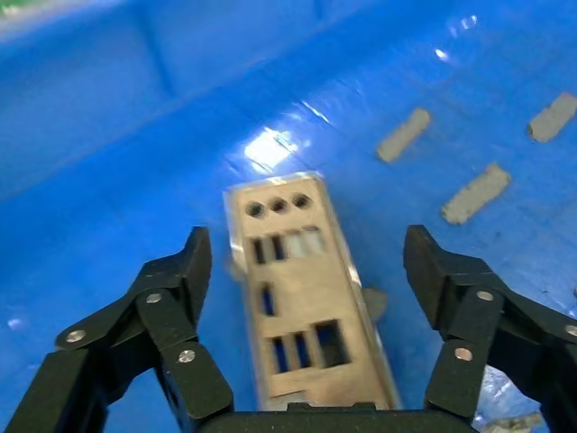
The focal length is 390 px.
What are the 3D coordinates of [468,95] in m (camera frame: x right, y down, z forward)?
(0.124, -0.084, 0.272)

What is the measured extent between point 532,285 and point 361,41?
8.17 inches

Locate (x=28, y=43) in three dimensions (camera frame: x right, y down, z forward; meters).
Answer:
(-0.122, -0.081, 0.180)

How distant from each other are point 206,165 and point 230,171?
0.02 m

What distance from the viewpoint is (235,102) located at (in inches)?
10.65

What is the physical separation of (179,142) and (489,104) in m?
0.21

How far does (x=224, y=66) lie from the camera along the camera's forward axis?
0.27 m

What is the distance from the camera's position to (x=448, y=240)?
0.702 ft

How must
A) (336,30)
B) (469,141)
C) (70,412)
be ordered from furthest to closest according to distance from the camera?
1. (336,30)
2. (469,141)
3. (70,412)

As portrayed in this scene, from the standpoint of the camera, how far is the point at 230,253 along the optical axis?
8.36 inches

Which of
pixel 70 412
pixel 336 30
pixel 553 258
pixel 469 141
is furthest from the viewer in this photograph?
pixel 336 30

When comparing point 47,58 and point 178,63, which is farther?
point 178,63

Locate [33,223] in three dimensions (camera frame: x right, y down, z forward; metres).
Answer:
(-0.149, 0.004, 0.225)

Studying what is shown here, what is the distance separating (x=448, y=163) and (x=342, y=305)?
12.6 cm

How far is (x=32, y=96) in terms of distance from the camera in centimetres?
19.9

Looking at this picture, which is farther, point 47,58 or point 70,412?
point 47,58

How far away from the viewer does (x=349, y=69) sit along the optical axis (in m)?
0.29

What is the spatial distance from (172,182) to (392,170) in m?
0.13

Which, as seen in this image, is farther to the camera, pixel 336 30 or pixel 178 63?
pixel 336 30

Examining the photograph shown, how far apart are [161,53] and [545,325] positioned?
0.23 meters

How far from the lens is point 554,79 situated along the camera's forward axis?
275 millimetres

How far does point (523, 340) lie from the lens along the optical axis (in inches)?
4.09

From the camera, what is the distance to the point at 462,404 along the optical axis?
2.98 inches
